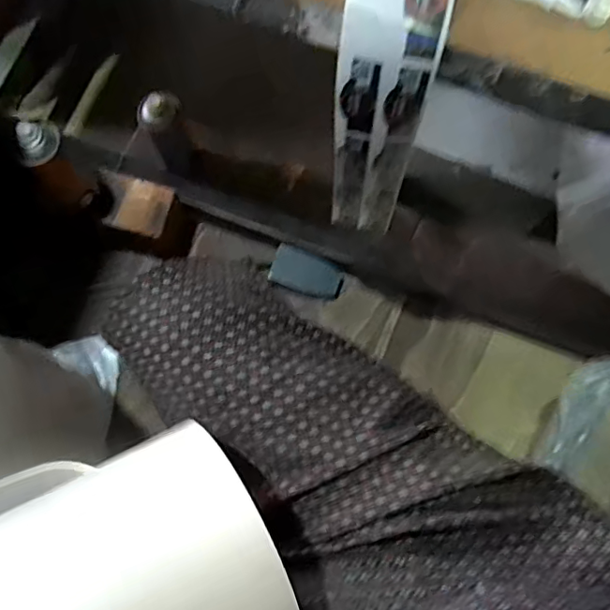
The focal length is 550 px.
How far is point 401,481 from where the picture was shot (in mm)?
387

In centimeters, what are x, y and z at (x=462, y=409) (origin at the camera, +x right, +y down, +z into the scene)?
(23.9, 16.0, 84.2)

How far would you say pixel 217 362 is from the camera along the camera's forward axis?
0.404 meters

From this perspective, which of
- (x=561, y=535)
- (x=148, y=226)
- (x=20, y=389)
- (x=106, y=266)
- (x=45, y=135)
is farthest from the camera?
(x=106, y=266)

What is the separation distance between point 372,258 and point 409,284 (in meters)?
0.072

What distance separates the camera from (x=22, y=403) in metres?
0.595

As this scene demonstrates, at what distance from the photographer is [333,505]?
388 millimetres

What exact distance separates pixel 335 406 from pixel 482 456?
0.417 ft

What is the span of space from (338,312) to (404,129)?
1.491 feet

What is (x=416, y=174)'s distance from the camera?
0.927 meters

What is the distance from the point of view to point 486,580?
0.346 meters

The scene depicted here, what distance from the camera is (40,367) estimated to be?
690 mm

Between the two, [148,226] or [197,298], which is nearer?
[197,298]

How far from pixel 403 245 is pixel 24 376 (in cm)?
56.6

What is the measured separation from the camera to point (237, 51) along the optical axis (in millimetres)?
882

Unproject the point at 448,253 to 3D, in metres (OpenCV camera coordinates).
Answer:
(0.223, -0.079, 0.871)

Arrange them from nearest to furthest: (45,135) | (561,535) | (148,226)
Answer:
(561,535) < (45,135) < (148,226)

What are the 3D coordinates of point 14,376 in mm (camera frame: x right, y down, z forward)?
(-324, 80, 604)

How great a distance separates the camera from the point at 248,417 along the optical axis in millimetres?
401

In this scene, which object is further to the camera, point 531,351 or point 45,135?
point 531,351

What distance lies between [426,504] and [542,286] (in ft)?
1.779

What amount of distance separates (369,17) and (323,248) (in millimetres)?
490

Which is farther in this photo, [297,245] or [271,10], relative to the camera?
[297,245]
